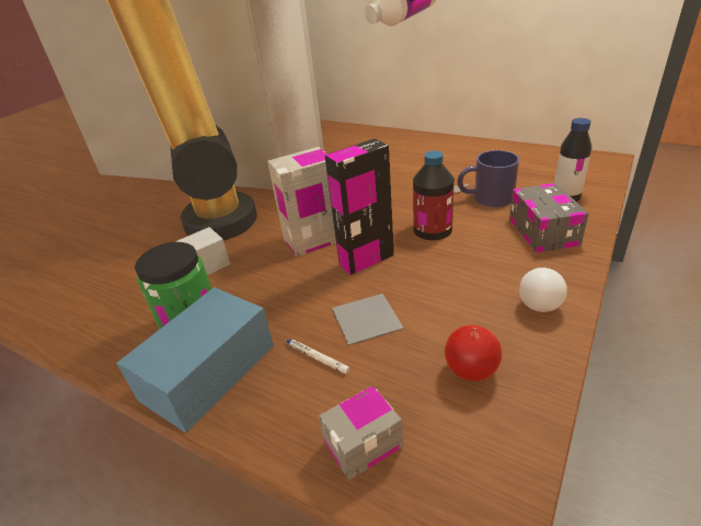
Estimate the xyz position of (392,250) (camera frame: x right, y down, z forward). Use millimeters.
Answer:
(71, -21, 792)

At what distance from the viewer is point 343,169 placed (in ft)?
2.171

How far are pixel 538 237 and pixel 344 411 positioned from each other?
442 mm

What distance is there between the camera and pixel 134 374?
0.541 metres

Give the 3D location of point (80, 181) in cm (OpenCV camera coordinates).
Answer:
(-66.9, -20.2, 117.5)

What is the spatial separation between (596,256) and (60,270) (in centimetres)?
92.1

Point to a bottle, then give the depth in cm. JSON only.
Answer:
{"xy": [433, 198], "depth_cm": 77.8}

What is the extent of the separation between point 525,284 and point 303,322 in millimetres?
313

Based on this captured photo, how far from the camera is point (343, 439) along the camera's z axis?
1.553 feet

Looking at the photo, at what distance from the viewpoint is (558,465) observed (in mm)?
483

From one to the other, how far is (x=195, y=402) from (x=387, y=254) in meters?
0.382

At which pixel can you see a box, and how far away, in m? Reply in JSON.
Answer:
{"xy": [362, 432], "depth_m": 0.478}

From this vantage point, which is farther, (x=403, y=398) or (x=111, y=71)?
(x=111, y=71)

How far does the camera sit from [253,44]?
2.817ft

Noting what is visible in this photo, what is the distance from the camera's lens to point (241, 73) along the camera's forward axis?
2.958ft

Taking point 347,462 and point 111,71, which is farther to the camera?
point 111,71

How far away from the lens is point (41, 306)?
779mm

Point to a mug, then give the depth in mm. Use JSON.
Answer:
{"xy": [493, 179], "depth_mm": 864}

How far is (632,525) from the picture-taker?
1166 millimetres

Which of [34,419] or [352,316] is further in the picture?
[34,419]
